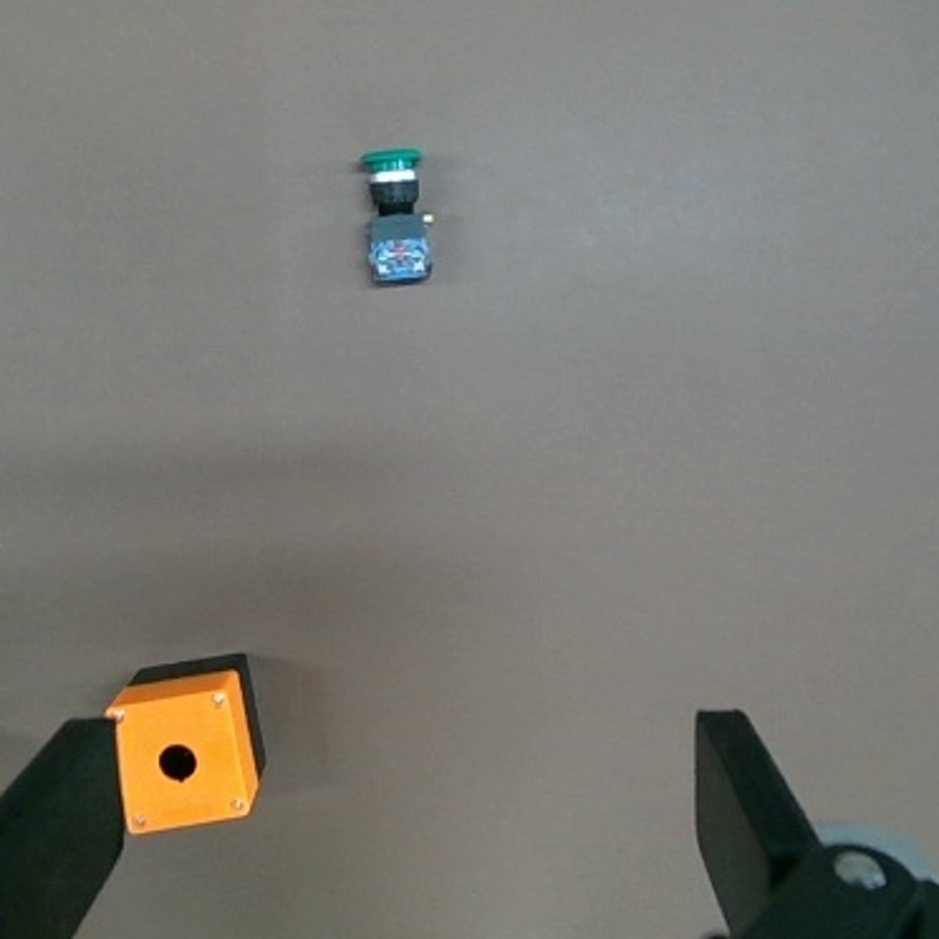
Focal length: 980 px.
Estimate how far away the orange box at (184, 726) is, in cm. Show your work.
True span ≈ 9.5 cm
Opposite edges: (174, 666), (201, 825)
Apparent span = √((201 − 174)² + (825 − 666)²) = 161 px
Distance from the camera = focal length × true span ÷ apparent span = 980 × 9.5 ÷ 161 = 57.8 cm
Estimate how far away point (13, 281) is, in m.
0.606
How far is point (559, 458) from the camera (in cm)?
62.6
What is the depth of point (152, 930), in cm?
64.3
